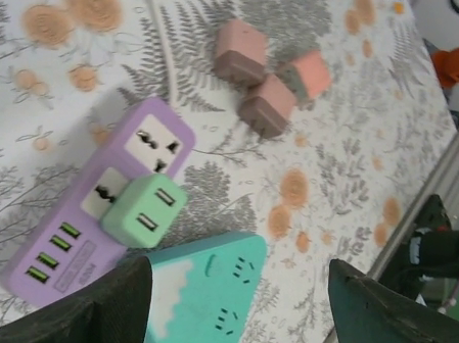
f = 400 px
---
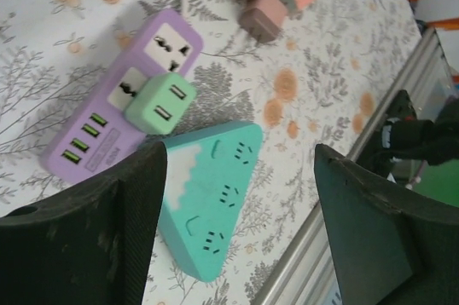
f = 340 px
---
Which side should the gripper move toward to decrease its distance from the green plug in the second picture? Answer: left
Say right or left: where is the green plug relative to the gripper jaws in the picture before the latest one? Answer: left
